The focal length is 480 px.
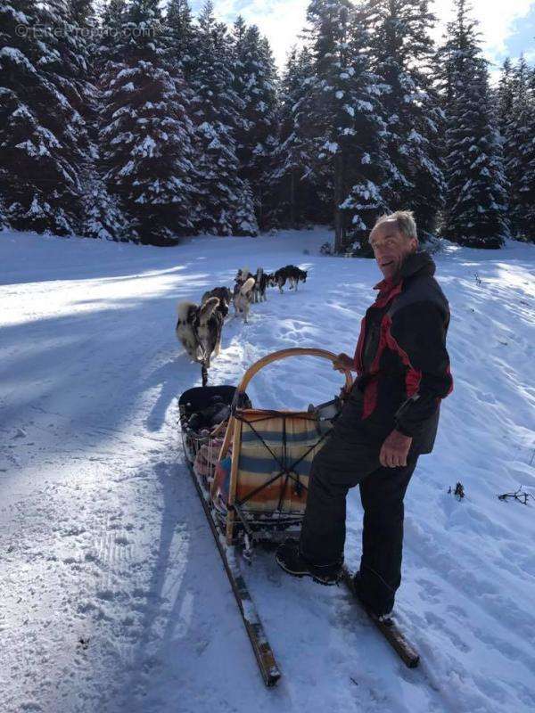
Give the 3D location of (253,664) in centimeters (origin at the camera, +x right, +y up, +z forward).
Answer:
(-7, -149, 233)

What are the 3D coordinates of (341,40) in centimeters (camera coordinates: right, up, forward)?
(387, 1643, 2502)

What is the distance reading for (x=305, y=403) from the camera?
5555mm

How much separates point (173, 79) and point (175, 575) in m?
30.2

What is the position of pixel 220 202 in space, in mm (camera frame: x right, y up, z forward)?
(-3055, 10038, 31406)

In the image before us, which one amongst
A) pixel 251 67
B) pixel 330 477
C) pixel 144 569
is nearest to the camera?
pixel 330 477

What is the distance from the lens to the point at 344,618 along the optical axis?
2.67 meters

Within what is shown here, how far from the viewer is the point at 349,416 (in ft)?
8.05

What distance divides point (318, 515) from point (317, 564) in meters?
0.29

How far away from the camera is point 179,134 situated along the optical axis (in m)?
26.4

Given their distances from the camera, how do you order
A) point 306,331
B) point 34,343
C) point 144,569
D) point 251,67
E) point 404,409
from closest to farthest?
point 404,409, point 144,569, point 34,343, point 306,331, point 251,67

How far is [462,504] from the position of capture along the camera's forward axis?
14.1 ft

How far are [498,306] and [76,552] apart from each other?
13.0 meters

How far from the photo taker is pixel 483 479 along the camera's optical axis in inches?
197

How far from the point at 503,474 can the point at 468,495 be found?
1022 millimetres

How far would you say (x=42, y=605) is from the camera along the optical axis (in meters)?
2.62

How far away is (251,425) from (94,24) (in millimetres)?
39508

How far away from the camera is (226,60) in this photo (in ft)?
109

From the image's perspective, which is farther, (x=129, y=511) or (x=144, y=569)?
(x=129, y=511)

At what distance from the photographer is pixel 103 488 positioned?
147 inches

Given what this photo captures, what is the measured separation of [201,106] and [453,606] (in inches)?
1304

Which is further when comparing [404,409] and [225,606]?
[225,606]

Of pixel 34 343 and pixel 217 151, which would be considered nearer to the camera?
pixel 34 343
